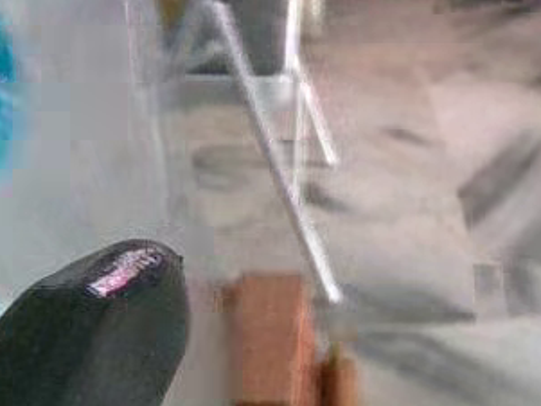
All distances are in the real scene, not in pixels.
Q1. How long would a straight line from point (272,54) to point (290,35) be?
A1. 8.4cm

Q2. How long would a straight line from point (155,331) to point (234,20) be?
A2. 104.2cm

Q3. How long would a straight line from point (4,282) to point (130,78) be?
A3. 27.7cm

Q4. Does point (155,331) lie beyond 4cm of the camera? Write 1 for yes and 0 for no.
A4. 1

Q5. depth of point (272,54)
A5. 99.9cm

Q6. please estimate depth for point (130,78)
A6. 51.0cm

